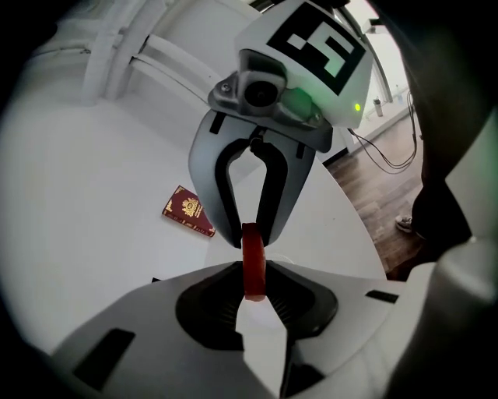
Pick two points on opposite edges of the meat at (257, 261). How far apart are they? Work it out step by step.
Physical span ≈ 1.5 cm
Edge pixels: (243, 262), (266, 261)
Span in the image = √((266 − 243)² + (262 − 261)²) = 23 px
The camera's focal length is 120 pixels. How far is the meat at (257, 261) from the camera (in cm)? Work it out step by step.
Depth = focal length × physical span / span in the image = 120 × 1.5 / 23 = 7.8 cm
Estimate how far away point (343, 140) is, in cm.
72.5
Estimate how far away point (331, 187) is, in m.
0.237
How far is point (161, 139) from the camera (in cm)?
62.9
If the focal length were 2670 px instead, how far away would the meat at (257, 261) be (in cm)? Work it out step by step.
Depth = focal length × physical span / span in the image = 2670 × 1.5 / 23 = 174.1 cm
